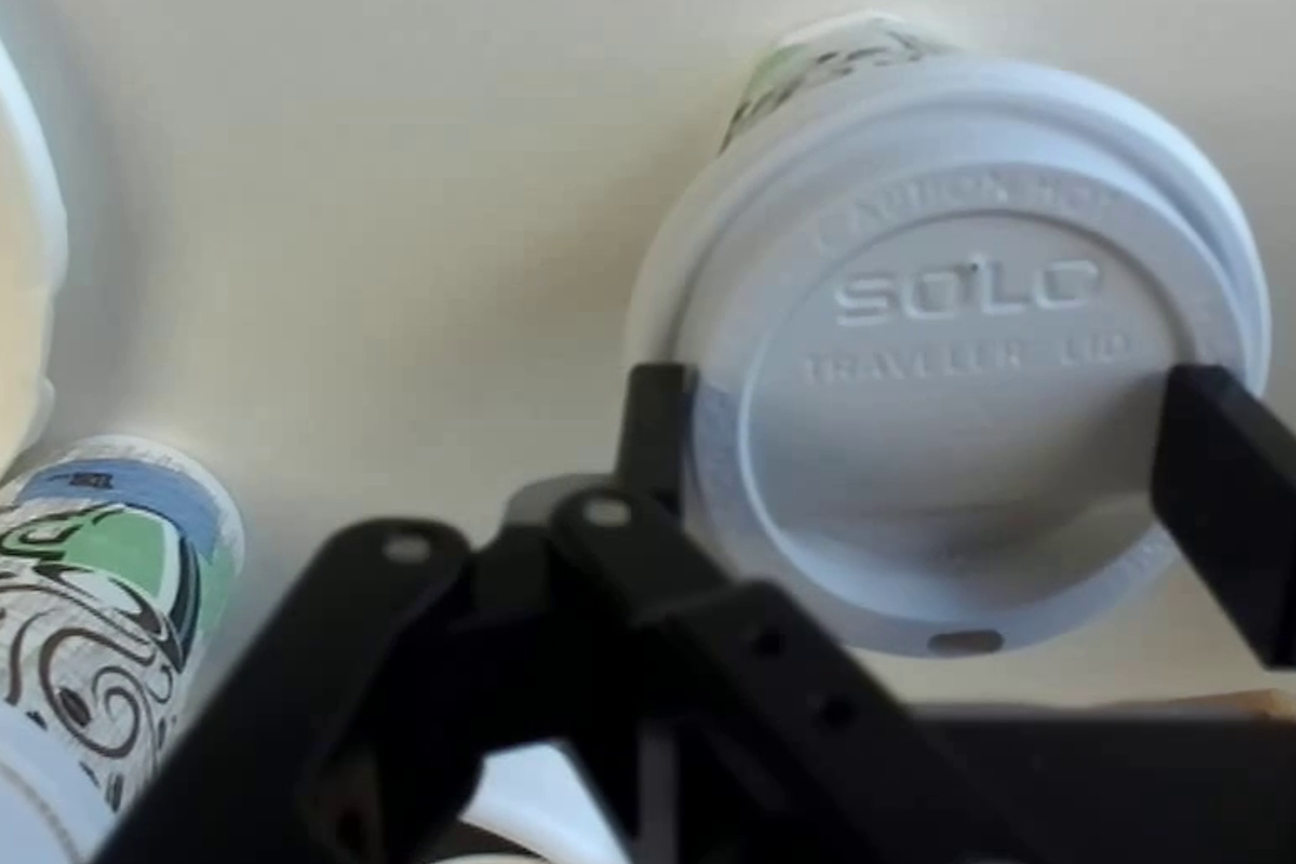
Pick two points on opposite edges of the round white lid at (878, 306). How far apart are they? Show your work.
True size ≈ 7.3 cm
Endpoints: (682, 194), (1150, 462)
Apparent size = √((1150 − 682)² + (462 − 194)²) = 539 px
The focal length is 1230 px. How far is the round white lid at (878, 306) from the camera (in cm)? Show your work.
Depth = focal length × true size ÷ apparent size = 1230 × 7.3 ÷ 539 = 16.7 cm
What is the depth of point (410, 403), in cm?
32.0
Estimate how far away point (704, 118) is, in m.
0.29
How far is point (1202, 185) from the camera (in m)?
0.16
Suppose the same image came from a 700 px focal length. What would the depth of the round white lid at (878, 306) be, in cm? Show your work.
Depth = focal length × true size ÷ apparent size = 700 × 7.3 ÷ 539 = 9.5 cm
